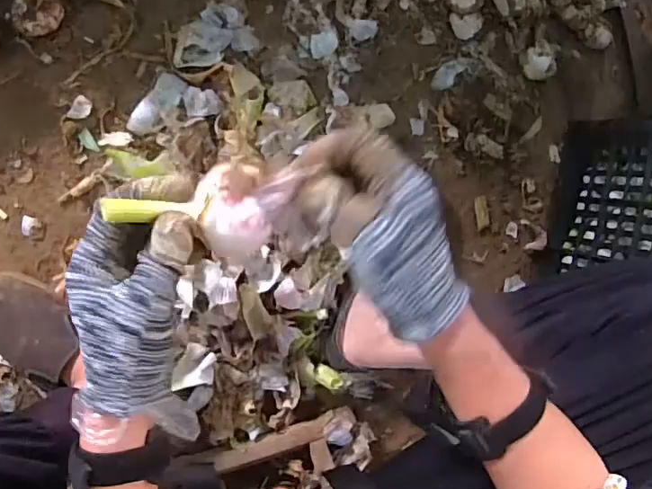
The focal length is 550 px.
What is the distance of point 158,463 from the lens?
30.3 centimetres

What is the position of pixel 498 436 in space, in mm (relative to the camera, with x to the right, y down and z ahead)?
(118, 119, 332)

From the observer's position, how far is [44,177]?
52.7cm

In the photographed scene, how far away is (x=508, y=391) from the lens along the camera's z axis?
330 millimetres

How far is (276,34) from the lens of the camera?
1.954ft

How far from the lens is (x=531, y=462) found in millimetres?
336

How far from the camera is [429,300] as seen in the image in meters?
0.30

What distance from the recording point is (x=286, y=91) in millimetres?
592

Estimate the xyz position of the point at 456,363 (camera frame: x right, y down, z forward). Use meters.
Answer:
(0.080, 0.069, 0.321)

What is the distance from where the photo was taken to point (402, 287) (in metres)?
0.29

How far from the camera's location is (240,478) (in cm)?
65.8
